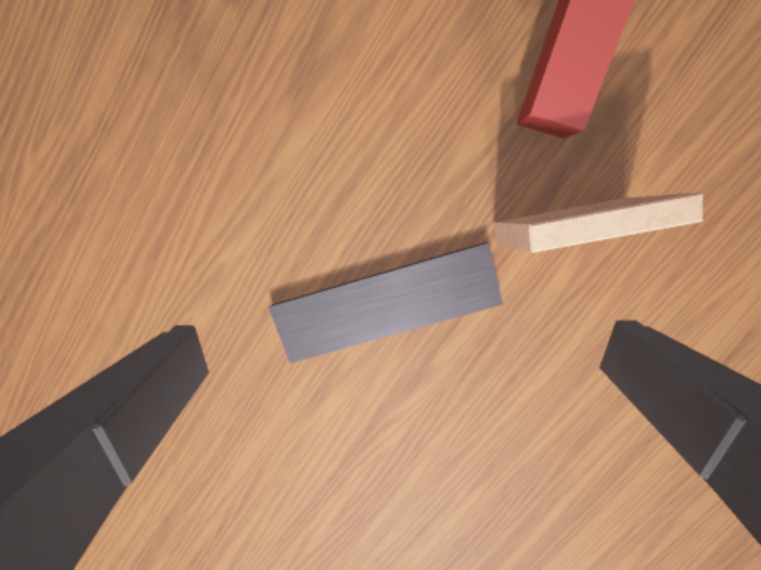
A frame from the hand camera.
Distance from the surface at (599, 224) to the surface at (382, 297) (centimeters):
9.8
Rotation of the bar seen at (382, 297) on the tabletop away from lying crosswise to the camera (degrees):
17
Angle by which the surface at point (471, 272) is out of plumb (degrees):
90
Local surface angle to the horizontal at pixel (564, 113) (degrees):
0
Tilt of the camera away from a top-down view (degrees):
12
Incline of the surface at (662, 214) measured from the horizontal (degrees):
0
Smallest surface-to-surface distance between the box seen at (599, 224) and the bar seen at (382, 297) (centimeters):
0.5
